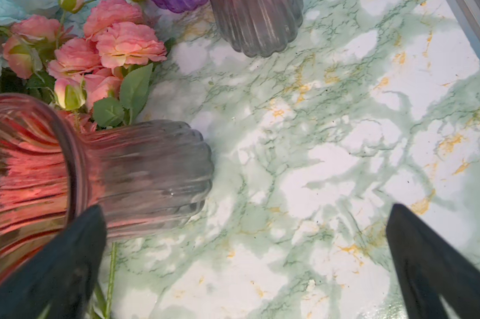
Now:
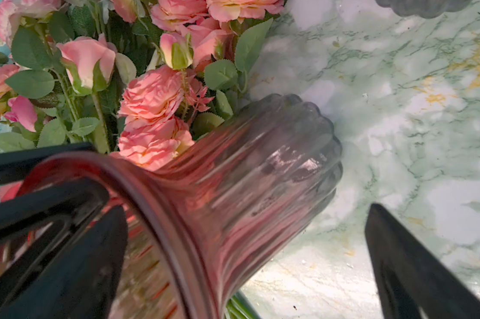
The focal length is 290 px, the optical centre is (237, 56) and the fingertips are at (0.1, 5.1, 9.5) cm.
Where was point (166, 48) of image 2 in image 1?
[60, 91]
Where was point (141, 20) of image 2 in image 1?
[37, 74]
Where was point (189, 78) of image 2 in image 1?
[83, 120]
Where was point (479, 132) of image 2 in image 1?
[305, 131]
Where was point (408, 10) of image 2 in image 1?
[251, 52]
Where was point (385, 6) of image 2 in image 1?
[239, 51]
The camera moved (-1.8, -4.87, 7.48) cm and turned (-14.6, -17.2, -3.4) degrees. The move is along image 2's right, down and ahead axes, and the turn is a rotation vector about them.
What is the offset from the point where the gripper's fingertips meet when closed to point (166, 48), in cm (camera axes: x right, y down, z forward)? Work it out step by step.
Same point in image 1: (60, 91)
Lens distortion: small, but non-square pixels can throw off triangulation
Depth ≈ 24.8 cm
Right of the camera = (x - centre x) · depth / focal length = (166 - 237) · 24.8 / 290 = -6.1 cm
Down from the camera = (y - centre y) · depth / focal length = (48 - 56) · 24.8 / 290 = -0.7 cm
From the fingertips = (right, down, depth) - fingertips = (-6.1, -0.7, 24.8) - (0.1, 5.1, 9.5) = (-6.2, -5.8, 15.3) cm
Would the fingertips close on that exact spot? no
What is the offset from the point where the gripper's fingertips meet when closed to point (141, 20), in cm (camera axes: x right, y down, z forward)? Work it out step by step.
Same point in image 1: (37, 74)
Lens distortion: small, but non-square pixels can throw off triangulation
Depth ≈ 31.4 cm
Right of the camera ≈ -10.5 cm
Down from the camera ≈ -3.7 cm
From the fingertips = (right, down, depth) - fingertips = (-10.5, -3.7, 31.4) - (0.1, 5.1, 9.5) = (-10.6, -8.8, 21.9) cm
Would the fingertips close on that exact spot? no
